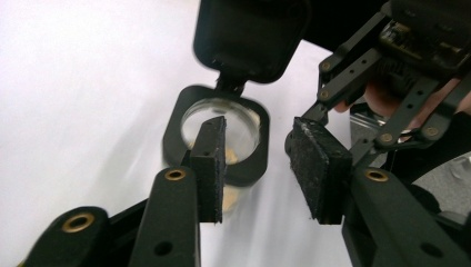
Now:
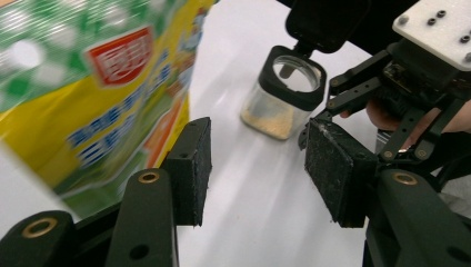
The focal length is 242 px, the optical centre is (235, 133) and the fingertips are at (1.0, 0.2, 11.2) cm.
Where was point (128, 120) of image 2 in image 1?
out of view
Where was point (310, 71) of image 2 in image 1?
[245, 117]
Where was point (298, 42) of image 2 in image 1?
[220, 75]
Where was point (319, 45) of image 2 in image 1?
[252, 73]
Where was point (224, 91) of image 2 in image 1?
[137, 153]
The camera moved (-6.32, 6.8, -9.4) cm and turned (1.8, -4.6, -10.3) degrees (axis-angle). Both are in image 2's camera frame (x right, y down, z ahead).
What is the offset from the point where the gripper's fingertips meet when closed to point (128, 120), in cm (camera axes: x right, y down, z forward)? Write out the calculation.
Match in image 1: out of view, so can't triangulate
Estimated depth ≈ 9.9 cm
Right of the camera = (x - centre x) · depth / focal length = (128 - 235) · 9.9 / 242 = -4.4 cm
Down from the camera = (y - centre y) · depth / focal length = (120 - 133) · 9.9 / 242 = -0.5 cm
From the fingertips = (right, down, depth) - fingertips = (-4.4, -0.5, 9.9) - (1.0, 0.2, 11.2) = (-5.4, -0.7, -1.3) cm
Would the fingertips close on that exact spot? no
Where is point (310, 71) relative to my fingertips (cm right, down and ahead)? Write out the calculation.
Match in image 1: (245, 117)
Lens distortion: small
With the camera's turn undone = (245, 117) rotated by (-1.8, 4.6, 10.3) degrees = (266, 128)
Disparity in y = 128 - 71 = 57 px
Pixels from centre = 128 - 133 = -5 px
Depth = (focal length · move down - pixels from centre · move ahead) / disparity = (242 · 6.8 - (-5) · (-9.4)) / 57 = (1645.6 - 47) / 57 = 1598.6 / 57 = 28.0 cm
Right of the camera = (x - centre x) · depth / focal length = (310 - 235) · 28.0 / 242 = 8.7 cm
Down from the camera = (y - centre y) · depth / focal length = (71 - 133) · 28.0 / 242 = -7.2 cm
From the fingertips = (right, down, depth) - fingertips = (8.7, -7.2, 28.0) - (1.0, 0.2, 11.2) = (7.7, -7.4, 16.8) cm
Would the fingertips close on that exact spot? no
